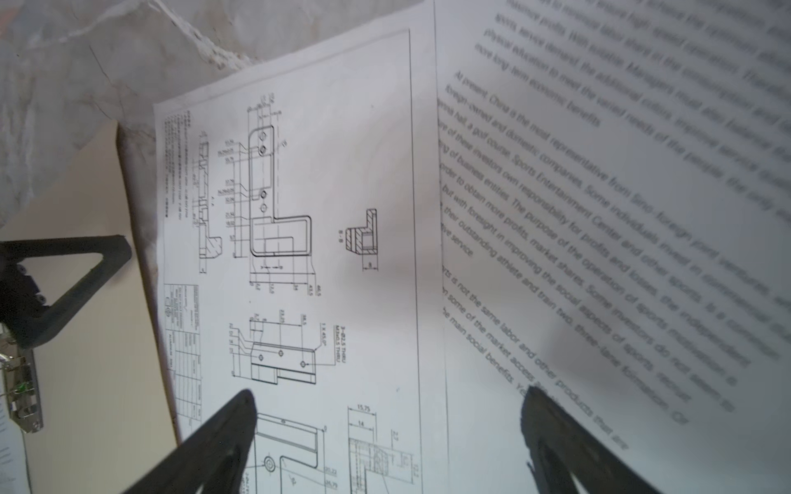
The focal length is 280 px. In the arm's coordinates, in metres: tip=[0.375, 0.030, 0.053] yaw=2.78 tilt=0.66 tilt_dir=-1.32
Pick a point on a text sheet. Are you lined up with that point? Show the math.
Text sheet: at (598, 170)
Going straight down, the gripper lands at: (418, 366)
Error right in the picture ≈ 0.071 m
Error up in the picture ≈ 0.076 m
Picture right, in the arm's axes = (cos(yaw), sin(yaw)) = (cos(2.78), sin(2.78)) = (-0.935, 0.354)
Picture up, in the arm's axes = (-sin(yaw), cos(yaw)) = (-0.354, -0.935)
Move = error right × picture right + error up × picture up = 0.071 × (-0.935, 0.354) + 0.076 × (-0.354, -0.935) = (-0.093, -0.046) m
Target = tip + move = (0.375, 0.030) + (-0.093, -0.046) = (0.282, -0.016) m
Length of the move = √((-0.093)² + (-0.046)²) = 0.104 m
Lined up (within 0.02 m)? 0.104 ≥ 0.02, so no
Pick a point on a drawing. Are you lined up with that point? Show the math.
Drawing: at (299, 235)
Going straight down, the gripper lands at: (418, 366)
Error right in the picture ≈ -0.066 m
Error up in the picture ≈ 0.059 m
Picture right, in the arm's axes = (cos(yaw), sin(yaw)) = (cos(2.78), sin(2.78)) = (-0.935, 0.354)
Picture up, in the arm's axes = (-sin(yaw), cos(yaw)) = (-0.354, -0.935)
Move = error right × picture right + error up × picture up = -0.066 × (-0.935, 0.354) + 0.059 × (-0.354, -0.935) = (0.041, -0.079) m
Target = tip + move = (0.375, 0.030) + (0.041, -0.079) = (0.416, -0.049) m
Length of the move = √(0.041² + (-0.079)²) = 0.089 m
Lined up (within 0.02 m)? 0.089 ≥ 0.02, so no
